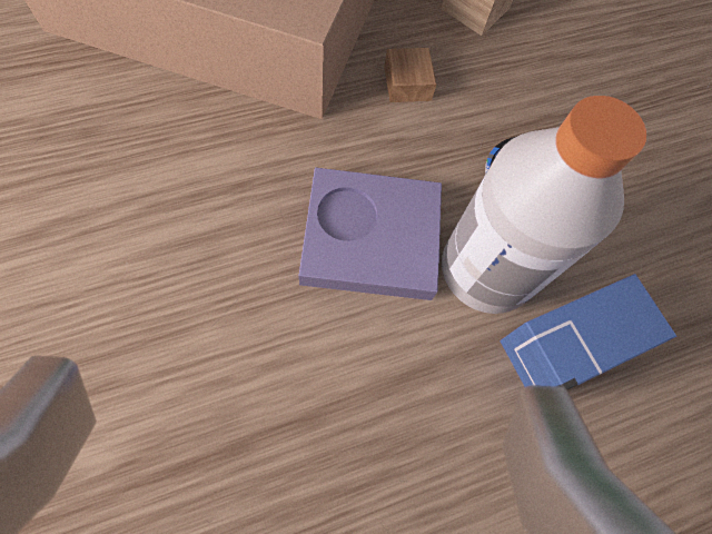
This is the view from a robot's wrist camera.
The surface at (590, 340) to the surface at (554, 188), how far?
0.102 m
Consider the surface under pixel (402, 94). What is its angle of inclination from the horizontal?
90°
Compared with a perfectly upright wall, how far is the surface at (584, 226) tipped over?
33°
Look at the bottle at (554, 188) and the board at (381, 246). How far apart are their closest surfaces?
0.005 m
